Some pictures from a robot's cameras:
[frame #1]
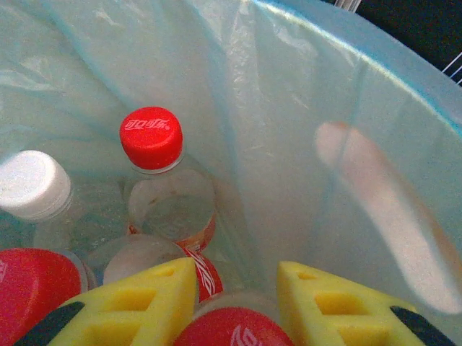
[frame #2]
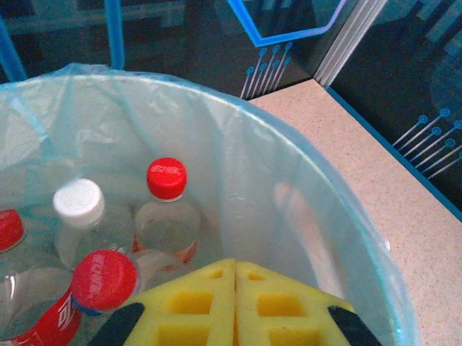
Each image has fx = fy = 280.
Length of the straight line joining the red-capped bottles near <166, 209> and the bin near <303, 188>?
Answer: 5 inches
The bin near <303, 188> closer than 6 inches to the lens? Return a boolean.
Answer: false
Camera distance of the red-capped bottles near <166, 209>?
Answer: 10 inches
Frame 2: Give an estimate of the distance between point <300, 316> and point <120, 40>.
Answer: 15 inches
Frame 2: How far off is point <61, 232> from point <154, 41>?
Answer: 11 inches
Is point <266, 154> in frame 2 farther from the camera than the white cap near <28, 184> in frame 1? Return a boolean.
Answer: true
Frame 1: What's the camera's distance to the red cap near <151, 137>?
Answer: 5 inches
